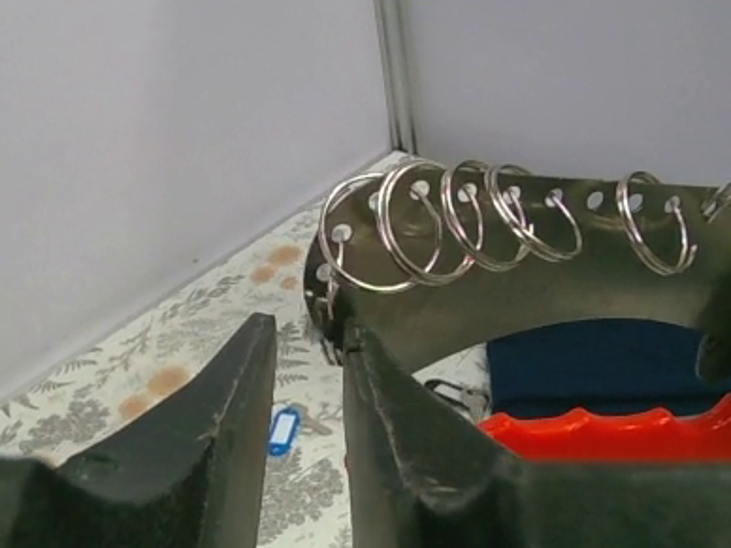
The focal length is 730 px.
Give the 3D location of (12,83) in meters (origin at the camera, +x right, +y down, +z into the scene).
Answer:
(-0.320, -0.172, 0.634)

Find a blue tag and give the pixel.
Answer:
[283,430]

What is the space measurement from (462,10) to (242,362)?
0.846m

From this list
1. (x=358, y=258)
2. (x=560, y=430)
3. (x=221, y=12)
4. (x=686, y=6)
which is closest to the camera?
(x=358, y=258)

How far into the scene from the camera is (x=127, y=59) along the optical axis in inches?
27.92

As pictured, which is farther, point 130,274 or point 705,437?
point 130,274

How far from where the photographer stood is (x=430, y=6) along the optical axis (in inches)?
35.83

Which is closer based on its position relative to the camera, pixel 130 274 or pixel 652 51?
pixel 652 51

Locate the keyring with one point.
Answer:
(520, 230)

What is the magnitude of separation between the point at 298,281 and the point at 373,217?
2.199 ft

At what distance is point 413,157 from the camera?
40.64 inches

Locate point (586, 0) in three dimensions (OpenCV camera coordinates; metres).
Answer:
(0.232, -0.287, 0.770)

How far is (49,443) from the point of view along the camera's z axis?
65.9 centimetres

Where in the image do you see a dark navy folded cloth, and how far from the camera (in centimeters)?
(615,362), 62.1 centimeters

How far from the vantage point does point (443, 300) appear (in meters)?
0.149

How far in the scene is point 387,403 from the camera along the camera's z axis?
0.099 m

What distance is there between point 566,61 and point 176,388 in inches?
21.57

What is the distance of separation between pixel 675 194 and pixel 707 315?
0.035 metres

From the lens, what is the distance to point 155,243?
0.811 metres

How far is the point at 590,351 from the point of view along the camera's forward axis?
634mm
